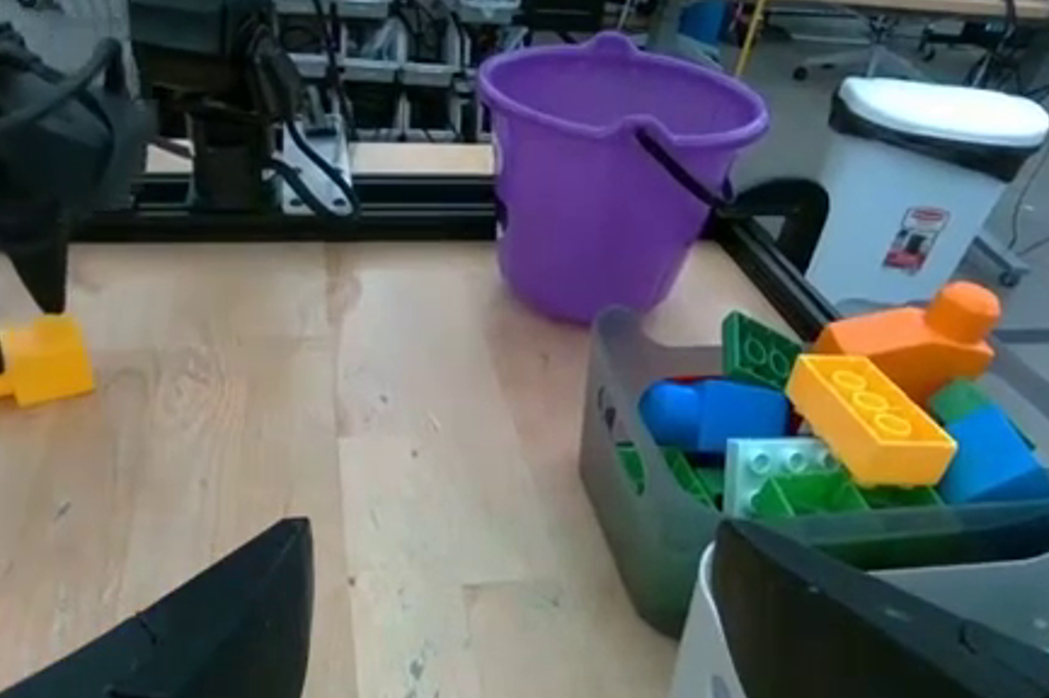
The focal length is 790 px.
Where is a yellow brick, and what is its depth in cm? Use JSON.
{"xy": [885, 437], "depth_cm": 27.9}
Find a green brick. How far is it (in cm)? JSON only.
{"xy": [820, 490], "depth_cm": 29.3}
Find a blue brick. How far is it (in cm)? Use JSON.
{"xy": [999, 473], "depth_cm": 28.3}
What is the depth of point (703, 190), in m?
0.398
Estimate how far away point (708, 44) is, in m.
3.522
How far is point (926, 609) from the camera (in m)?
0.077
